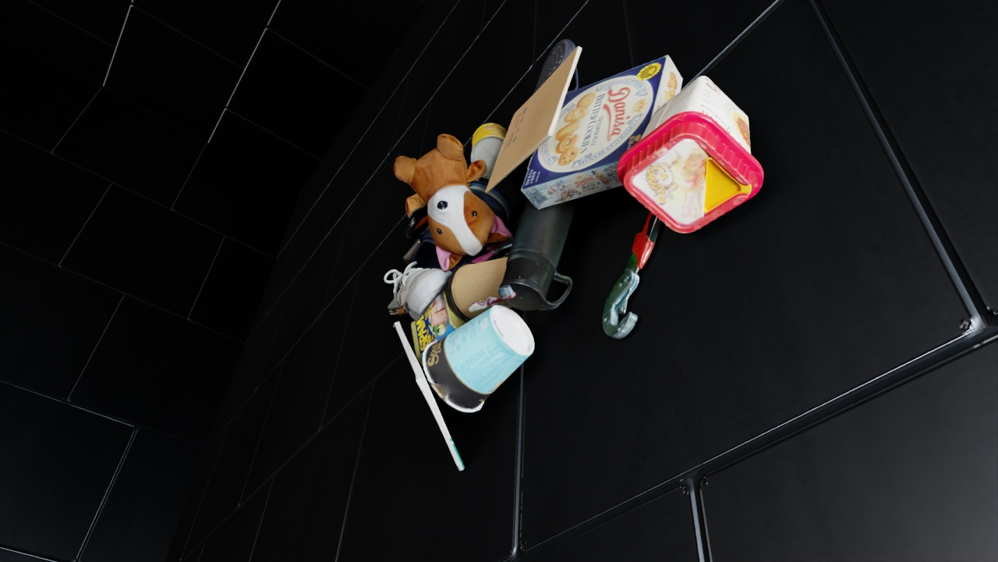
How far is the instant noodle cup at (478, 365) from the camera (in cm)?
94.0
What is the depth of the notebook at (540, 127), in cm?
99.9
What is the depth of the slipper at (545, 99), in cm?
114.2
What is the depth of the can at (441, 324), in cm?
107.2
